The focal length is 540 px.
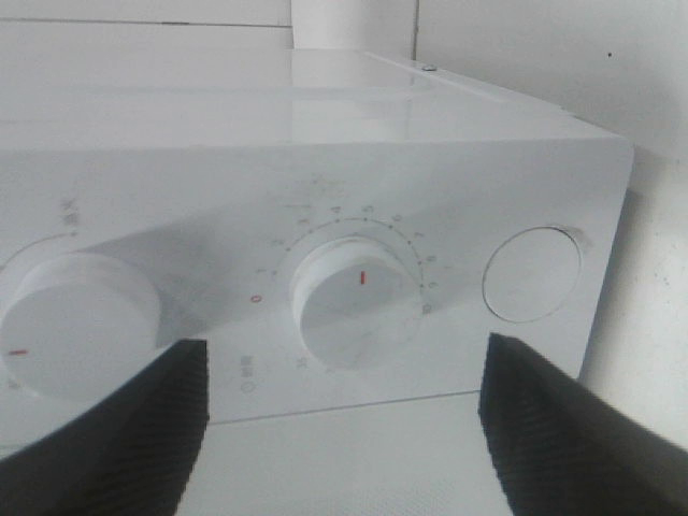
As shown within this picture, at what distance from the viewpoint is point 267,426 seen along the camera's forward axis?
0.183 metres

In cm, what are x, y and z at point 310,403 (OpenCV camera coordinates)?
(-1.1, 5.6, 18.3)

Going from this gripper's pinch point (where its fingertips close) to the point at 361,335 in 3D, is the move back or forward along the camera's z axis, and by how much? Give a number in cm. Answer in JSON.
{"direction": "forward", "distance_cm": 3.4}

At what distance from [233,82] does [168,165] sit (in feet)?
0.378

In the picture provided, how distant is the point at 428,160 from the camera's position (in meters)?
0.155

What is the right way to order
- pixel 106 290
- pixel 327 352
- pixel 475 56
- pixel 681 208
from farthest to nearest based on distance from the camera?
pixel 475 56 > pixel 681 208 > pixel 327 352 > pixel 106 290

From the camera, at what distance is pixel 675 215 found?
0.585ft

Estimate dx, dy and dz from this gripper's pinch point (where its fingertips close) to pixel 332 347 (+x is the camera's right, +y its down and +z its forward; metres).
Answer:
(-0.003, 0.001, 0.034)

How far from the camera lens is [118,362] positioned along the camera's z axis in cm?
14.1

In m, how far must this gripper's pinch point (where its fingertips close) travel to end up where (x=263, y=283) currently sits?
0.048

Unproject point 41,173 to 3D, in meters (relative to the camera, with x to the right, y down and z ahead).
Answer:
(-0.074, -0.016, 0.133)

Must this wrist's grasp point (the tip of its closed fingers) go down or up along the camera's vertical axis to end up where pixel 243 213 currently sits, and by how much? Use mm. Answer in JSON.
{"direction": "up", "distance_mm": 38}

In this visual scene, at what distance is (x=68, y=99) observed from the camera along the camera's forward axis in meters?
0.186

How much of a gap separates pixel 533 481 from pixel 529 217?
0.093m

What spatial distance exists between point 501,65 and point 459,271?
0.154 meters

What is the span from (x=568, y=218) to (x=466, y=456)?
0.103m

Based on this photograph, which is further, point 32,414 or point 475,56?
point 475,56

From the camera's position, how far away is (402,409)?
0.635 ft

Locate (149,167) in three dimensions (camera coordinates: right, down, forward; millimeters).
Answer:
(-50, -18, 138)

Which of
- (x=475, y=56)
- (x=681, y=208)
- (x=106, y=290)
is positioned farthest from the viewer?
(x=475, y=56)

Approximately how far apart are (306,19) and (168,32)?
245 mm

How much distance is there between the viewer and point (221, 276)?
15.5 centimetres

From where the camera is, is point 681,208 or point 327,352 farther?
point 681,208

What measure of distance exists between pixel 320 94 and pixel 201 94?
0.048m

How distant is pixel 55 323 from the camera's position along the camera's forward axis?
132 mm

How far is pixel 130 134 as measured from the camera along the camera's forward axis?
0.478 feet

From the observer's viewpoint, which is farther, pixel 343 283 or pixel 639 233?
pixel 639 233
